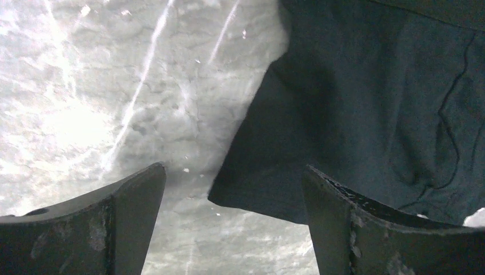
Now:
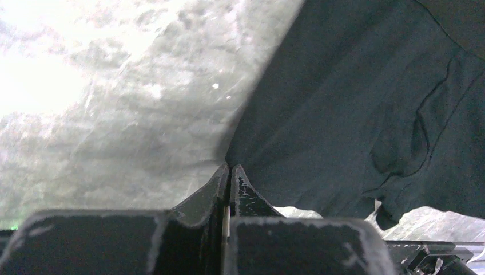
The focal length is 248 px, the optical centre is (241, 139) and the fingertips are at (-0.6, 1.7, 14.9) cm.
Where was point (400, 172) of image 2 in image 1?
[430, 184]
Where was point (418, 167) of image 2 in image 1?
[449, 178]
